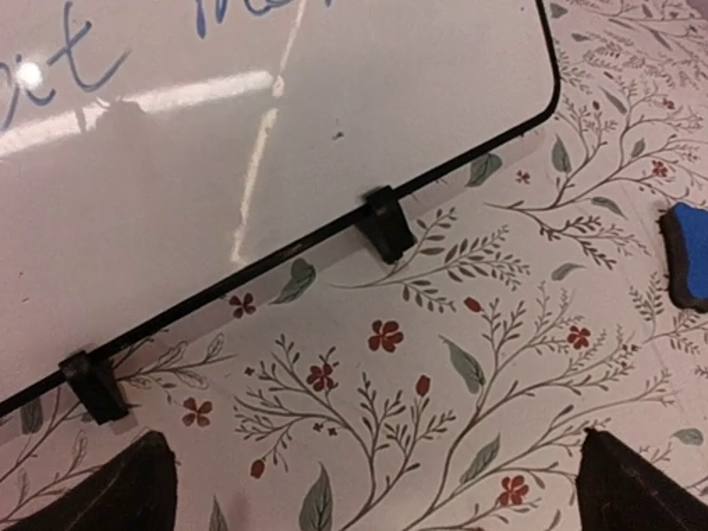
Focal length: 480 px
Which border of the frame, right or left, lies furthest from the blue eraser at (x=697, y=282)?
left

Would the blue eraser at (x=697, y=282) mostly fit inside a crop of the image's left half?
no

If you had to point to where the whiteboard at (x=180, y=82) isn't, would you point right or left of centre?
right

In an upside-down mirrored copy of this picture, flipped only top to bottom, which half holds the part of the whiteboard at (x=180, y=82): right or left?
left

